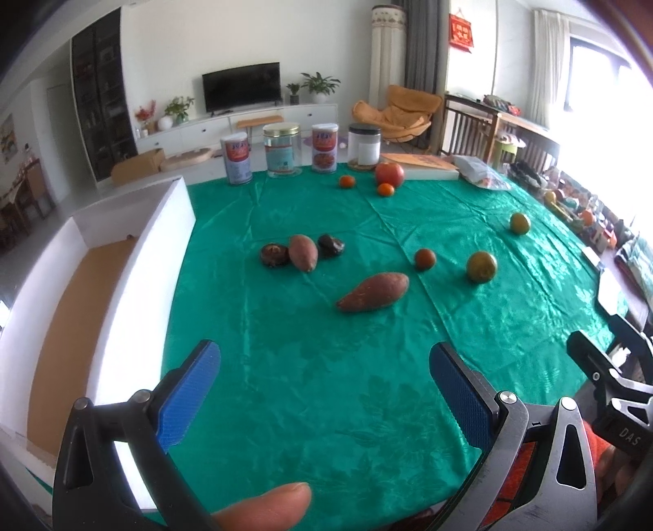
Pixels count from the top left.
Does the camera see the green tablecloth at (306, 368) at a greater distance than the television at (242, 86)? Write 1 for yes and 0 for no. 0
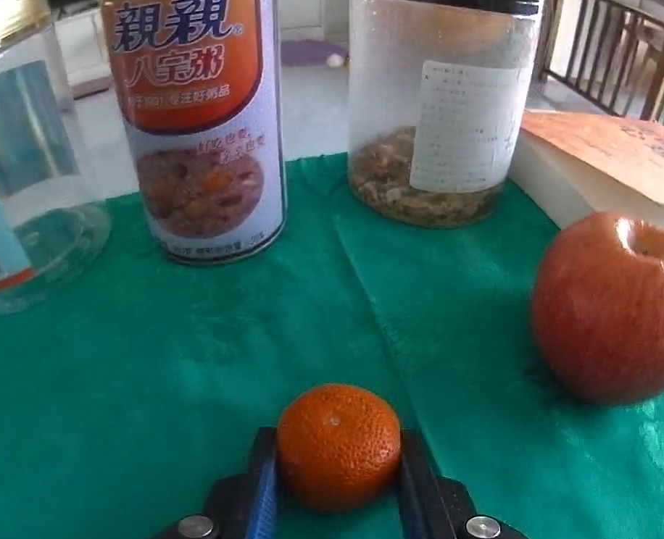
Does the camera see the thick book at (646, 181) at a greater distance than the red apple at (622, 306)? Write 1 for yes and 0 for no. 1
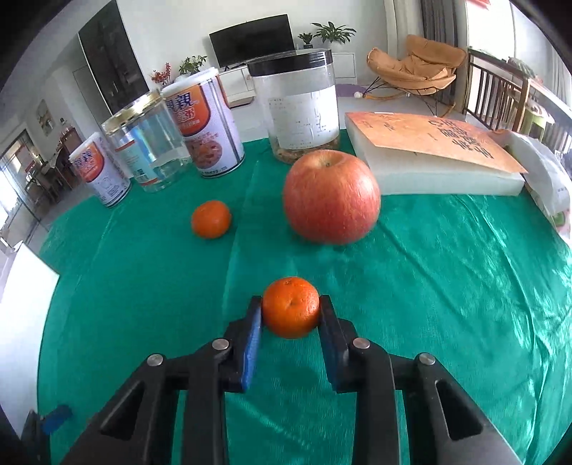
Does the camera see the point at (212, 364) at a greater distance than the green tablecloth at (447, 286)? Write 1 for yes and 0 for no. 0
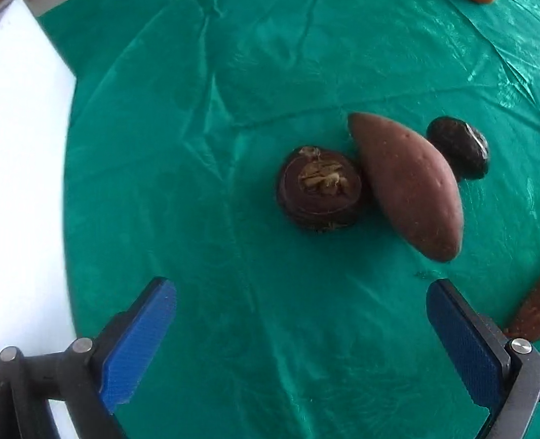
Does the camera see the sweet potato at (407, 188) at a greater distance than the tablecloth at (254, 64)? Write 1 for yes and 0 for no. 0
